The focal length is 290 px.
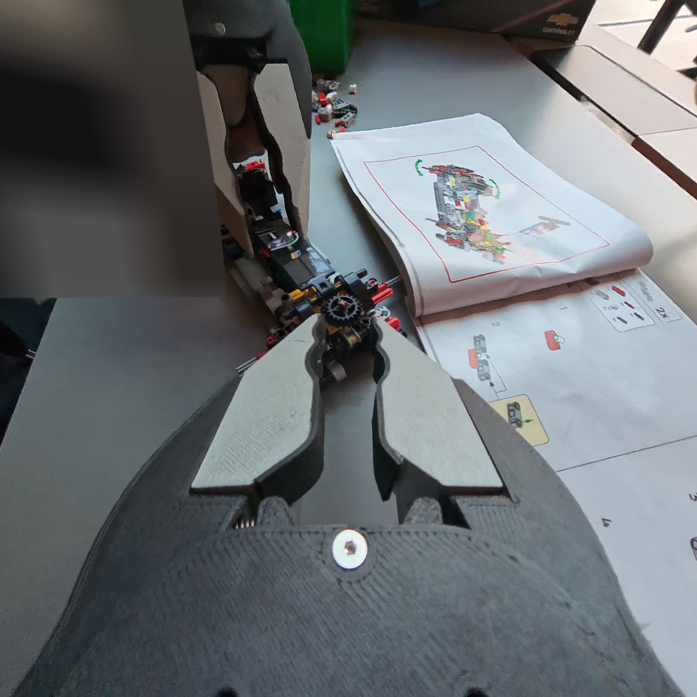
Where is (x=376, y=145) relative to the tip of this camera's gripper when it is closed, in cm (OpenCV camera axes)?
(3.1, -21.0, 16.9)

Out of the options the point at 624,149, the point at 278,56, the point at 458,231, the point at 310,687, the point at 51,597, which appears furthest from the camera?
the point at 624,149

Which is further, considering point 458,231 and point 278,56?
point 458,231

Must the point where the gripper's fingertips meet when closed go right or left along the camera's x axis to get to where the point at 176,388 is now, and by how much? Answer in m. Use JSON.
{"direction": "left", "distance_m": 0.114}

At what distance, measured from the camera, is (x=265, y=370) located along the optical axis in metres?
0.097

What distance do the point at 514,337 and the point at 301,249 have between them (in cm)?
15.7

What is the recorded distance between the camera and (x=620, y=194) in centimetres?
27.9

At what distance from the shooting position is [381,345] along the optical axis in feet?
0.367

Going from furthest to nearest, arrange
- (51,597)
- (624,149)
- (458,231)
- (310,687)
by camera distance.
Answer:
(624,149), (458,231), (51,597), (310,687)

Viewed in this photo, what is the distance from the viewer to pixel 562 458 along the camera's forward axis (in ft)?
0.546

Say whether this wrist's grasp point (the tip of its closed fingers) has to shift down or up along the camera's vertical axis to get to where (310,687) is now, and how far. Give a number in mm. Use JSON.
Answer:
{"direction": "down", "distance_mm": 57}

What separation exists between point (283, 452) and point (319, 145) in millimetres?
370

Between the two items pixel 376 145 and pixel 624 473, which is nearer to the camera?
pixel 624 473

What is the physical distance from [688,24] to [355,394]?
192.12 inches

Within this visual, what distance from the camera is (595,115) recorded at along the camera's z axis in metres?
0.361

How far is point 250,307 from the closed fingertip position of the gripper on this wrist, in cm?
10.6

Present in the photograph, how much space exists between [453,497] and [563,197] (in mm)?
312

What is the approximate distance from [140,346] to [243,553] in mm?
214

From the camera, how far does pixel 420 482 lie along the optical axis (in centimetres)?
6.6

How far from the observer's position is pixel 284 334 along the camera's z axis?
17.4cm

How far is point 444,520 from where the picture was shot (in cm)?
6.4

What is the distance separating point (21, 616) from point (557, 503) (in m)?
0.235

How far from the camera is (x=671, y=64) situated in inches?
80.52

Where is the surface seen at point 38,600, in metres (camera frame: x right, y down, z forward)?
(-0.151, 0.123, 0.142)

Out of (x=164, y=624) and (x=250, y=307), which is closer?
(x=164, y=624)

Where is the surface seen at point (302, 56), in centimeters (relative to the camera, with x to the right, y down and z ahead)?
(-2.8, -17.6, 17.6)

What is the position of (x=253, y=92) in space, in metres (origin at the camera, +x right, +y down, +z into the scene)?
(-0.055, -0.148, 0.169)
